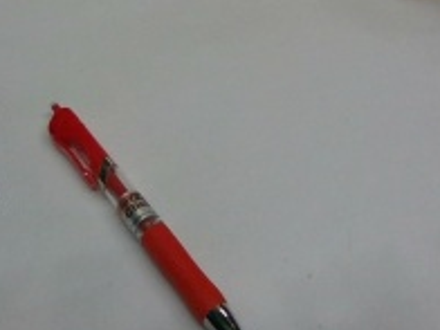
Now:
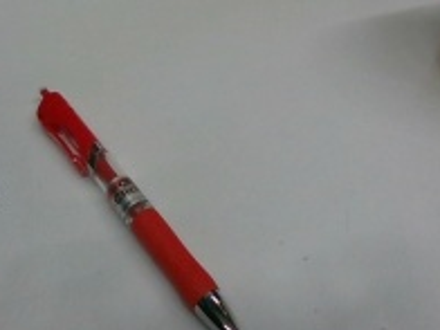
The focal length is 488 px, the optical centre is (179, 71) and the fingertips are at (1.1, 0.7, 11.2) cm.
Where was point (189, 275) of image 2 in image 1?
[198, 288]
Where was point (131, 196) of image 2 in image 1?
[141, 210]
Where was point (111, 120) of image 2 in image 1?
[118, 133]
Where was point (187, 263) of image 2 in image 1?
[196, 277]
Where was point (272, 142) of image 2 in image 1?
[276, 161]
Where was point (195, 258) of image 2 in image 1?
[203, 272]
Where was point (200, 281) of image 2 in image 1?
[209, 295]
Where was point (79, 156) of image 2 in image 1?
[90, 170]
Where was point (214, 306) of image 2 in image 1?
[223, 319]
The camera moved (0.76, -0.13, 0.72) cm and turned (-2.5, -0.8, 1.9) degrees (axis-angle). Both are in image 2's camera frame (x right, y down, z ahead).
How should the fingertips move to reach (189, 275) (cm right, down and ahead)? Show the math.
In image 1: (198, 288)
Lens distortion: small
Corrected for the turn = (198, 288) rotated by (2.5, 0.8, -1.9) degrees = (211, 262)
Parallax in x = 211 - 189 = 22 px
Pixels from centre = 211 - 179 = 32 px
Depth = (focal length * move right - pixels from centre * move ahead) / parallax = (488 * 0.76 - 32 * 0.72) / 22 = (370.88 - 23.04) / 22 = 347.84 / 22 = 15.8 cm
Right of the camera = (x - centre x) * depth / focal length = (189 - 179) * 15.8 / 488 = 0.3 cm
Down from the camera = (y - centre y) * depth / focal length = (275 - 71) * 15.8 / 488 = 6.6 cm
From the fingertips = (right, down, depth) - fingertips = (0.3, 6.6, 15.8) - (1.1, 0.7, 11.2) = (-0.8, 5.9, 4.6) cm
Between the fingers? no
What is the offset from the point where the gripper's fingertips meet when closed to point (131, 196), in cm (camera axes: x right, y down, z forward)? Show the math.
In image 1: (141, 210)
Lens distortion: small
Corrected for the turn = (141, 210) rotated by (2.5, 0.8, -1.9) degrees = (152, 188)
Parallax in x = 152 - 131 = 21 px
Pixels from centre = 152 - 179 = -27 px
Depth = (focal length * move right - pixels from centre * move ahead) / parallax = (488 * 0.76 - (-27) * 0.72) / 21 = (370.88 - (-19.44)) / 21 = 390.32 / 21 = 18.6 cm
Right of the camera = (x - centre x) * depth / focal length = (131 - 179) * 18.6 / 488 = -1.8 cm
Down from the camera = (y - centre y) * depth / focal length = (196 - 71) * 18.6 / 488 = 4.8 cm
From the fingertips = (right, down, depth) - fingertips = (-1.8, 4.8, 18.6) - (1.1, 0.7, 11.2) = (-2.9, 4.1, 7.4) cm
Between the fingers? no
